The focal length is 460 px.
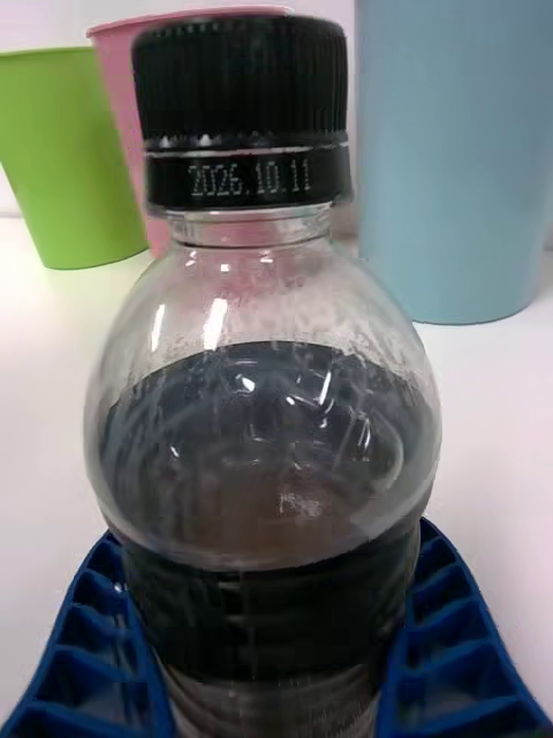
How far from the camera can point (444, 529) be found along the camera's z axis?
205 millimetres

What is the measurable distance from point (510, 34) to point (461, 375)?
0.653ft

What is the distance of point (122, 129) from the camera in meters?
0.37

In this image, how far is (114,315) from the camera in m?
0.44

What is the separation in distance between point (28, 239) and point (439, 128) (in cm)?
64.7

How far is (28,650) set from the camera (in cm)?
17.6

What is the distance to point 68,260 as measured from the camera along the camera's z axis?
0.56m

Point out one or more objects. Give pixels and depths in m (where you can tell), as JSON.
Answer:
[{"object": "pink bin", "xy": [121, 127], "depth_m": 0.375}, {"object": "lime green bin", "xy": [62, 162], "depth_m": 0.496}, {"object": "light blue bin", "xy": [455, 162], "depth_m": 0.294}, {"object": "bottle", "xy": [269, 379]}]

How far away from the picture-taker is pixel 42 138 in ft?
1.57

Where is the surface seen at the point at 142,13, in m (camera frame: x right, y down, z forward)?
(-0.151, -0.420, 0.523)

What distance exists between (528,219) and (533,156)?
1.71 inches

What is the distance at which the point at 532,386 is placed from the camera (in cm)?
28.7

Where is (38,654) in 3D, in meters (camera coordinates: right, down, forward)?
(-0.091, 0.110, 0.175)

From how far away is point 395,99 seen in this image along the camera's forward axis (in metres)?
0.29

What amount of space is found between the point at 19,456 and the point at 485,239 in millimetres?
343

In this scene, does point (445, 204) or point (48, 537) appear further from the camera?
point (445, 204)

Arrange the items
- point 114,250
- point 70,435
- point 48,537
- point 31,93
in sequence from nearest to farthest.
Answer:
point 48,537
point 70,435
point 31,93
point 114,250

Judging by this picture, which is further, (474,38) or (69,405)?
(69,405)
